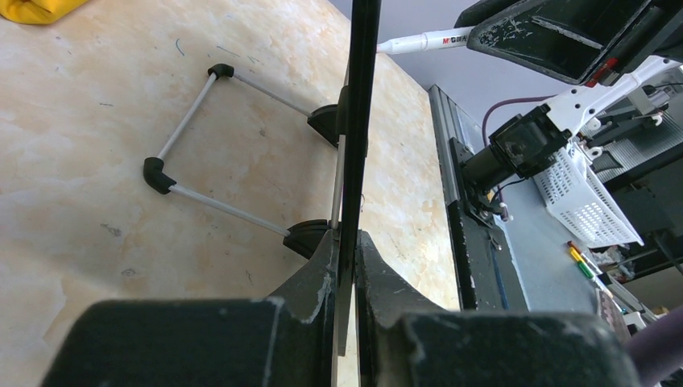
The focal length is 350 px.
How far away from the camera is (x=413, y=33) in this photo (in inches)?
28.55

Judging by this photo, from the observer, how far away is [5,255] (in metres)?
0.152

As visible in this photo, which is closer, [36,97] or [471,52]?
[36,97]

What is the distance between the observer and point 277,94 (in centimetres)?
36.4

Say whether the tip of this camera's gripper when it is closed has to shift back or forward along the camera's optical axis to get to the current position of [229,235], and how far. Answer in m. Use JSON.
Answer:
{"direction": "forward", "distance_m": 0.084}

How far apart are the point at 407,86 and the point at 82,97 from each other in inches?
22.20

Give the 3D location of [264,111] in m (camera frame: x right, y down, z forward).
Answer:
(-0.079, -0.078, 0.333)

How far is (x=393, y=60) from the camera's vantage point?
70.6 cm

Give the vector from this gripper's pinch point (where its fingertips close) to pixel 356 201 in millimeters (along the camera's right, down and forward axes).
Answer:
(3, -17, -44)

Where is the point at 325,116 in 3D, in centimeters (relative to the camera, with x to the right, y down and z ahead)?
(-2.2, -7.8, 35.5)

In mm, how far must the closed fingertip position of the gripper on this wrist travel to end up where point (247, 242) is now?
115

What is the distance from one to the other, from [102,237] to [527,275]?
556mm

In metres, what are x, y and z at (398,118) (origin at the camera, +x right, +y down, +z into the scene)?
(0.081, -0.117, 0.550)

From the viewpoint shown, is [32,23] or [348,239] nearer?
[348,239]

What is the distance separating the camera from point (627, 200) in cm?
379.4

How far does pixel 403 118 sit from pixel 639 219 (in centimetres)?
397.2

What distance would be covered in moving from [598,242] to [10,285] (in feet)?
3.603

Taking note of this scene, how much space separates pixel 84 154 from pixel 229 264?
0.104 meters

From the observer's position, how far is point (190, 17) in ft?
1.107

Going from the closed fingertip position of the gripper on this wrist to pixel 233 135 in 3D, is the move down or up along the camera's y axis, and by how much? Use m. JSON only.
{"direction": "up", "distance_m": 0.067}

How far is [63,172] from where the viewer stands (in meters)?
0.186

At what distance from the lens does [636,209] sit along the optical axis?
3.555 m

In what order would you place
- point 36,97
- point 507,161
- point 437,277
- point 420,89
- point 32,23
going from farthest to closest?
point 420,89
point 507,161
point 437,277
point 32,23
point 36,97

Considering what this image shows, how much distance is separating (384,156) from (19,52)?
0.345m

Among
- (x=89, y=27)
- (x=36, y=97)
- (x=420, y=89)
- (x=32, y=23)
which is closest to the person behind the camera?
(x=36, y=97)

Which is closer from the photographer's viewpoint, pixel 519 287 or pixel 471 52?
pixel 519 287

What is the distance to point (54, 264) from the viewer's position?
0.531ft
